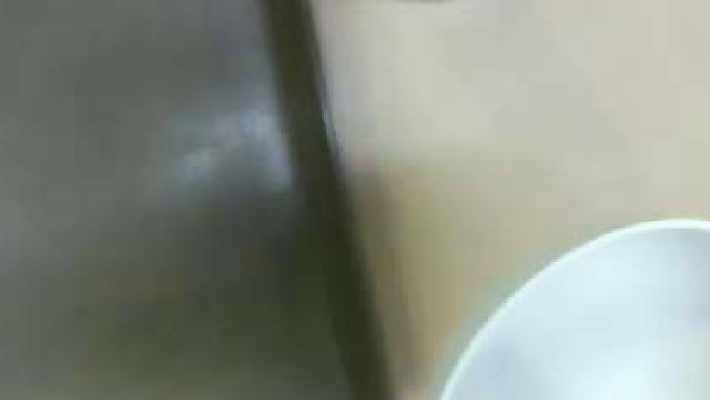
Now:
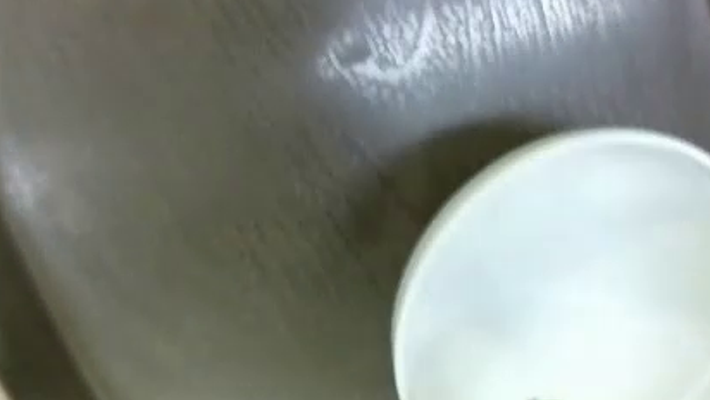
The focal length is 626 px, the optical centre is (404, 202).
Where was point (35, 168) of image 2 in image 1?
out of view
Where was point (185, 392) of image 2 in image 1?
out of view
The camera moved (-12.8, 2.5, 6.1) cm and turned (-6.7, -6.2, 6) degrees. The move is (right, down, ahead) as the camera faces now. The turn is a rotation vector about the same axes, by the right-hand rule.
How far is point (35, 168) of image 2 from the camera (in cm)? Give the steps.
Same point in image 1: out of view, so can't triangulate
Depth ≈ 17.3 cm
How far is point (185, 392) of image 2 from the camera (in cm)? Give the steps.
Same point in image 1: out of view, so can't triangulate
Depth ≈ 20.2 cm
